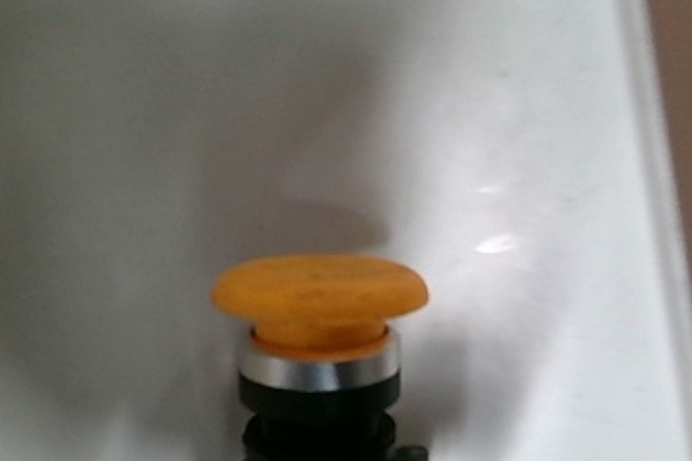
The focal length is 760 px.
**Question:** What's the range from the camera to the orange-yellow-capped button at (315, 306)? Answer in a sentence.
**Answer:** The orange-yellow-capped button at (315, 306) appears at a camera distance of 15 centimetres.

